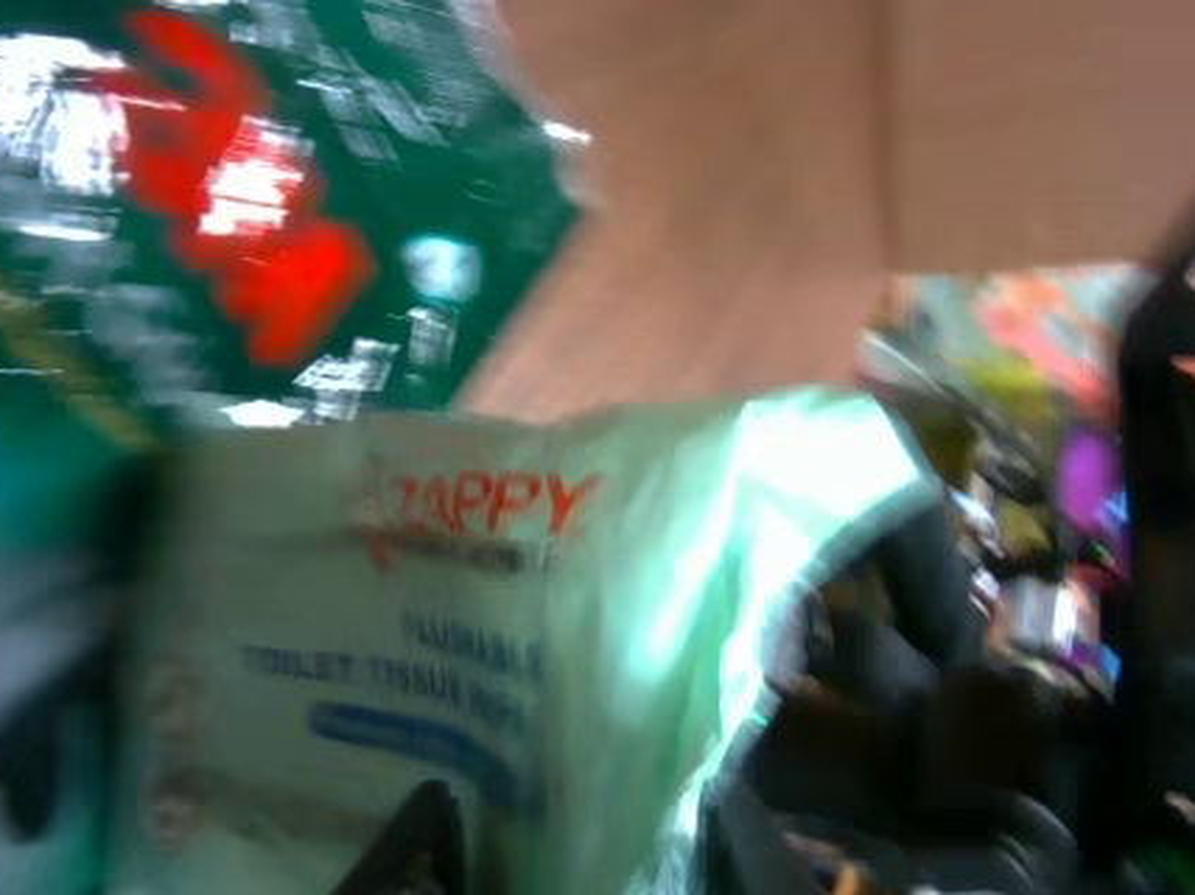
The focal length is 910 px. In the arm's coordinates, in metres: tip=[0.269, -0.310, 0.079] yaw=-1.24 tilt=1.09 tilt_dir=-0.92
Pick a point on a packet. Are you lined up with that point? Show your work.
Packet: at (468, 599)
Where the gripper would land if it went straight down: (319, 747)
Gap right in the picture ≈ -0.001 m
Gap up in the picture ≈ 0.022 m
Picture right, in the arm's axes = (cos(yaw), sin(yaw)) = (cos(-1.24), sin(-1.24)) = (0.325, -0.946)
Picture up, in the arm's axes = (-sin(yaw), cos(yaw)) = (0.946, 0.325)
Move = gap right × picture right + gap up × picture up = -0.001 × (0.325, -0.946) + 0.022 × (0.946, 0.325) = (0.020, 0.008) m
Goal = tip + move = (0.269, -0.310) + (0.020, 0.008) = (0.289, -0.302) m
Distance to move = √(0.020² + 0.008²) = 0.022 m
Lined up (within 0.02 m)? 0.022 ≥ 0.02, so no
